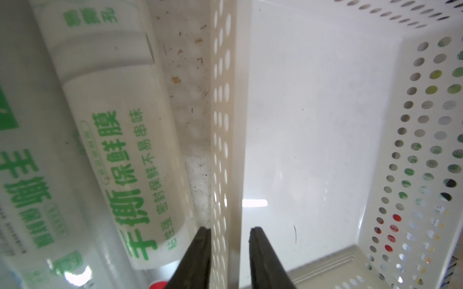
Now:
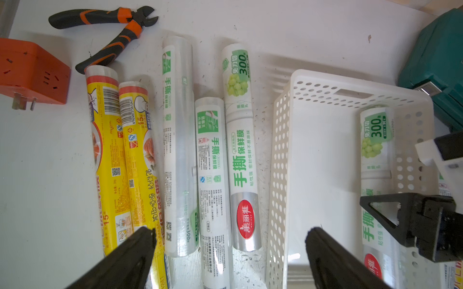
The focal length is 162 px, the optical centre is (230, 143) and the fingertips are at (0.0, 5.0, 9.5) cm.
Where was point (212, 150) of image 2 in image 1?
[14, 197]
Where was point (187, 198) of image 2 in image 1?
out of view
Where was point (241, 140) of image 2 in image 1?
[117, 145]
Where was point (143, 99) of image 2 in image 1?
out of view
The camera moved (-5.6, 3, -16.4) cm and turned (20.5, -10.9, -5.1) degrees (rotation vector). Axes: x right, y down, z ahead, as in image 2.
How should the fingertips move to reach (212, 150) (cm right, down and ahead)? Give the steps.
Match in image 1: (14, 197)
Lens distortion: small
Corrected for the turn = (14, 197) rotated by (-20.5, 10.9, 5.1) degrees = (53, 233)
Disparity in x = 53 - 212 = -159 px
Pixels from centre = 53 - 230 = -177 px
Depth = (focal length * move right - pixels from centre * move ahead) / disparity = (162 * (-5.6) - (-177) * (-16.4)) / (-159) = (-907.2 - 2902.8) / (-159) = -3810 / (-159) = 24.0 cm
Right of the camera = (x - centre x) * depth / focal length = (212 - 230) * 24.0 / 162 = -2.7 cm
Down from the camera = (y - centre y) * depth / focal length = (150 - 143) * 24.0 / 162 = 1.0 cm
Offset = (right, down, depth) - fingertips = (-2.7, 1.0, 24.0) - (0.0, 5.0, 9.5) = (-2.7, -4.0, 14.5) cm
Between the fingers? no
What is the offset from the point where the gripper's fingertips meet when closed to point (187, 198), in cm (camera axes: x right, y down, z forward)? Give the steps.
Match in image 1: out of view, so can't triangulate
Depth by eye: about 22.9 cm
Right of the camera: about -6.2 cm
Down from the camera: about 7.3 cm
Offset = (right, down, depth) - fingertips = (-6.2, 7.3, 22.9) - (0.0, 5.0, 9.5) = (-6.2, 2.3, 13.4) cm
Between the fingers? no
